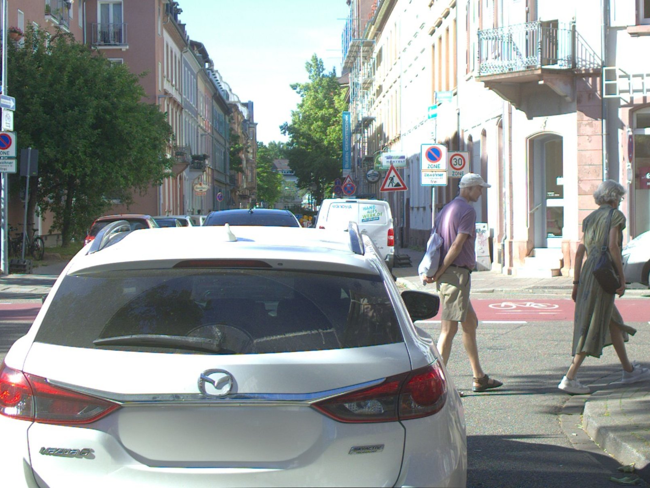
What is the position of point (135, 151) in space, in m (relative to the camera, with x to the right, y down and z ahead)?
(-5.84, -2.82, 42.95)

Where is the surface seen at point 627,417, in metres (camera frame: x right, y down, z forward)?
(2.14, 1.22, 9.84)

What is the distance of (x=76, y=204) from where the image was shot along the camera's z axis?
165ft

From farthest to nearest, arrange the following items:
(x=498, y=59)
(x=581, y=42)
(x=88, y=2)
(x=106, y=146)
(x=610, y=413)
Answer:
1. (x=88, y=2)
2. (x=106, y=146)
3. (x=498, y=59)
4. (x=581, y=42)
5. (x=610, y=413)

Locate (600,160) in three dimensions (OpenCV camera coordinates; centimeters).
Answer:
(563, -170, 2845)

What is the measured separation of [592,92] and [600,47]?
921 mm

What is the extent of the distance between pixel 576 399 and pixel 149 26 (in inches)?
2324

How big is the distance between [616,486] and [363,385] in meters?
3.76

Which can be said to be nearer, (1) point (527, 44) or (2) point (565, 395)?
(2) point (565, 395)

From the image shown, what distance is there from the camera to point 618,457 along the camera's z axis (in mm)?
8790

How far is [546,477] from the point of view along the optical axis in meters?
8.20

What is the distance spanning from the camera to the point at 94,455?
4.53 metres

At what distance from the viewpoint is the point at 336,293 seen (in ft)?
16.1

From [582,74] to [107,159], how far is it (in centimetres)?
1822

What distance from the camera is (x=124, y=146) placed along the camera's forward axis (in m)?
42.9

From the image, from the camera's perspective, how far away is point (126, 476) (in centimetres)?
455

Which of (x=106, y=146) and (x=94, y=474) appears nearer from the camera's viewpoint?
(x=94, y=474)

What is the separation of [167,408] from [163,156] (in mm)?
39372

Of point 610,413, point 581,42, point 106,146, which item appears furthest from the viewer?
point 106,146

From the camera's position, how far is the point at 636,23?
2812 centimetres

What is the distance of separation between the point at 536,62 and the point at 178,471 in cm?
2614

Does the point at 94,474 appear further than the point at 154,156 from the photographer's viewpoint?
No

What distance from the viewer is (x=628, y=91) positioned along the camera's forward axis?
2827 centimetres
